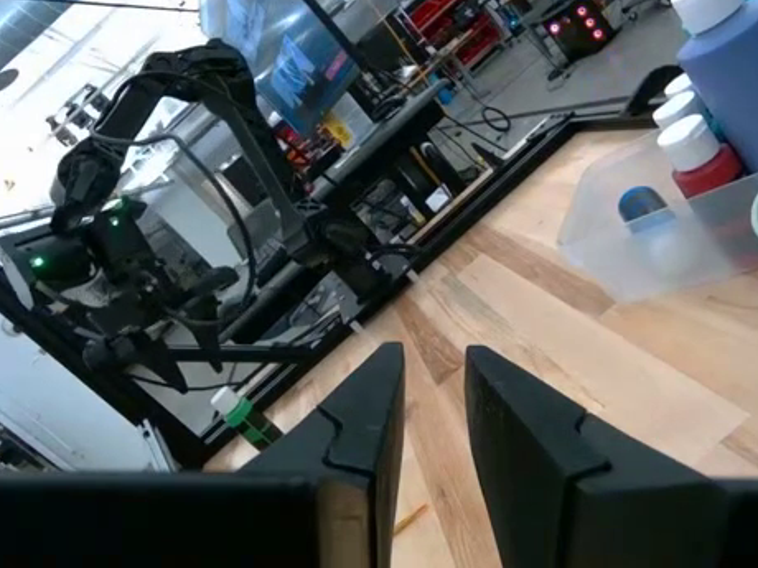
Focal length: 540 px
[request] What advance is still needed to bring the fingertips level with the bottle near (x=742, y=56), in centimetres? Write numbers in words.
[reply] Twenty-one centimetres.
[request] What move in the plane perpendicular to the gripper's axis makes the tool tip face the bottle near (x=742, y=56) head-on, in centimetres? Write numbers in words.
[reply] Right by eighteen centimetres, up by seven centimetres.
